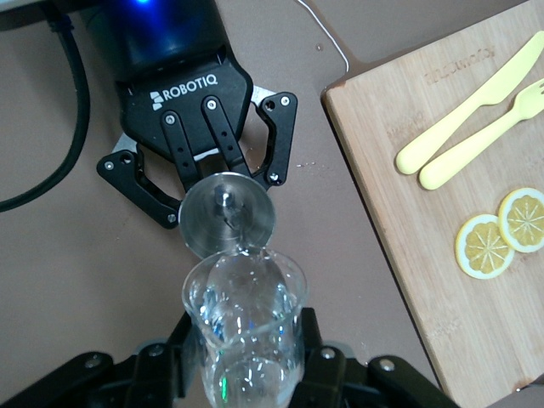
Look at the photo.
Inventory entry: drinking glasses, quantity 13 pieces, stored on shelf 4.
1. Tell me the distance between the jigger near x=229, y=219 and the point at x=430, y=118. I need it in m.
0.211 meters
2. Need depth of the point at x=287, y=245 from the camera. I need it in m.
0.290 meters
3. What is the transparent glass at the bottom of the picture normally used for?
It is normally used for holding a beverage to drink.
4. Which is farther out, the point at x=95, y=102 or the point at x=163, y=195?
the point at x=95, y=102
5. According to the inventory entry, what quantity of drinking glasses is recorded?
13 pieces
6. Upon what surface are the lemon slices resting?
A wooden cutting board
7. Check the photo: how much farther is the point at x=430, y=118 than the jigger near x=229, y=219 in m?
0.117 meters
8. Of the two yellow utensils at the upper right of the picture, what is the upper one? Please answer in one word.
Knife
